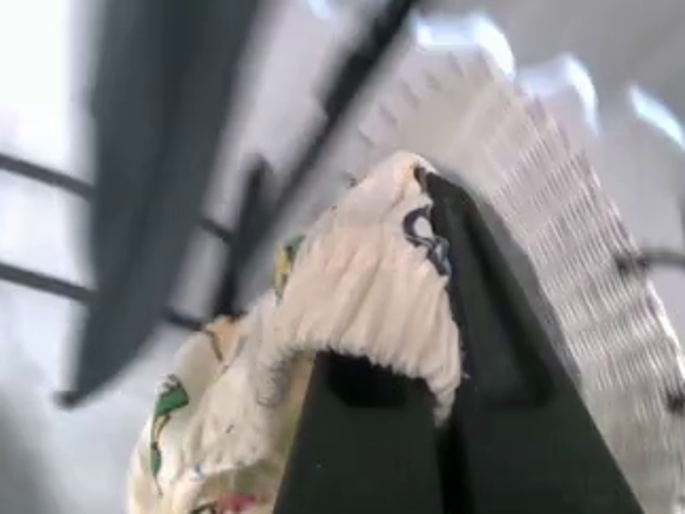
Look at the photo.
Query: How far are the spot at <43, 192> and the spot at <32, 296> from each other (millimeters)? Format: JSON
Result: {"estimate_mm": 147}
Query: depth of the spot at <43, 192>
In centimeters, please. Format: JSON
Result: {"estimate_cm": 91.7}
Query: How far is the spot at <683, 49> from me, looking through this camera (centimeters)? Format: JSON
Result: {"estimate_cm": 121.6}
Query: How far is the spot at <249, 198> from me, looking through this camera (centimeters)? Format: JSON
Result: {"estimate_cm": 102.2}
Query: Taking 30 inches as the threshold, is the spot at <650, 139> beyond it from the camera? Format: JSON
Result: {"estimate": true}
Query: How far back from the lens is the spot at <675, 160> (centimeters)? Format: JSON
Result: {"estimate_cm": 144.6}
